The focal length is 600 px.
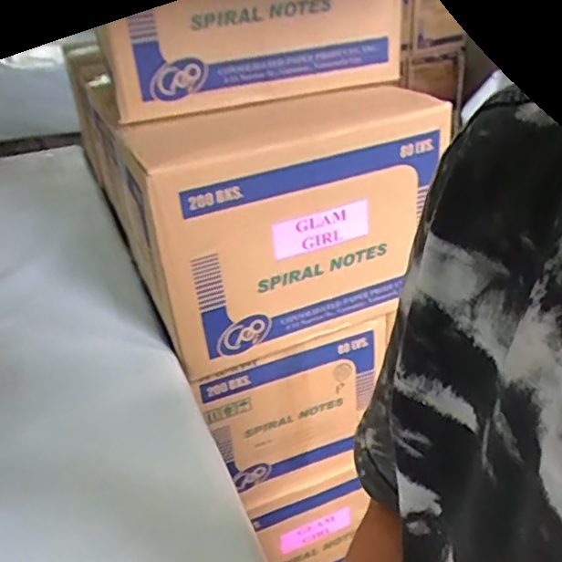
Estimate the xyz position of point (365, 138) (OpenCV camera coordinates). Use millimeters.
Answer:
(106, -179, 750)

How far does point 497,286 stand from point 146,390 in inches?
23.55

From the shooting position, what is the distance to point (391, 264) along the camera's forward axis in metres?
0.834

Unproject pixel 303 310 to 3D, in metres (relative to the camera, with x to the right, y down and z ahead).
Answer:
(0.031, 0.041, 0.817)

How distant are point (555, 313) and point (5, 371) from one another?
74.3cm

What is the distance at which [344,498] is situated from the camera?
1.058 m

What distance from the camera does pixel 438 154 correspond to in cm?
79.5

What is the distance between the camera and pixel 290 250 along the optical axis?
2.515 ft

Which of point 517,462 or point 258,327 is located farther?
point 258,327

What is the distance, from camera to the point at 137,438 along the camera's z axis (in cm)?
69.0

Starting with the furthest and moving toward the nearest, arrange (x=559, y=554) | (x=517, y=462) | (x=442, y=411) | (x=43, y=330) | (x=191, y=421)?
(x=43, y=330) → (x=191, y=421) → (x=442, y=411) → (x=517, y=462) → (x=559, y=554)

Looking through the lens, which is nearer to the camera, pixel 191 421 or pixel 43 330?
pixel 191 421

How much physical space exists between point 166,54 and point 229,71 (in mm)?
91

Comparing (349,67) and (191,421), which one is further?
(349,67)

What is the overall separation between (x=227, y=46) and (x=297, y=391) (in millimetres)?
503

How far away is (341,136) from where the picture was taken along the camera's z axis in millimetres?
746

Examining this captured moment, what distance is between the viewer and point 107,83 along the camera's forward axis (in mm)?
1054

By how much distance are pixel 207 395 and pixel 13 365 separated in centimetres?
26.2

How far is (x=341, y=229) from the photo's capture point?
2.573 ft

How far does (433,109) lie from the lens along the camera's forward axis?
76.5 cm

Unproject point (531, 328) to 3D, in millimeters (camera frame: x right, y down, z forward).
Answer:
(86, 16, 205)

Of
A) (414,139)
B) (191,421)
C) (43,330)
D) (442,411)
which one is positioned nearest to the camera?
(442,411)

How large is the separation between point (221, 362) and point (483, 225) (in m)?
0.609
